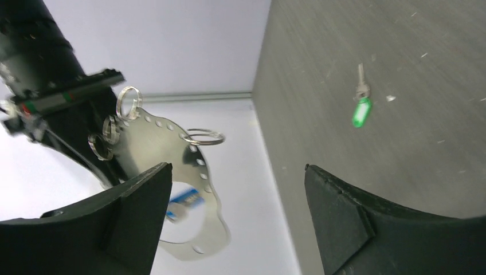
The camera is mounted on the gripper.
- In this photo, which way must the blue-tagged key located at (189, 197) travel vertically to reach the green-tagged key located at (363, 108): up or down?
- up
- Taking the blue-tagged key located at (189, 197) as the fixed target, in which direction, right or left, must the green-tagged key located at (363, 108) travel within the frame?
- left
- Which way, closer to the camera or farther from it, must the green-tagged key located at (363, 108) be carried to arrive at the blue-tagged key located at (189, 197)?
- closer
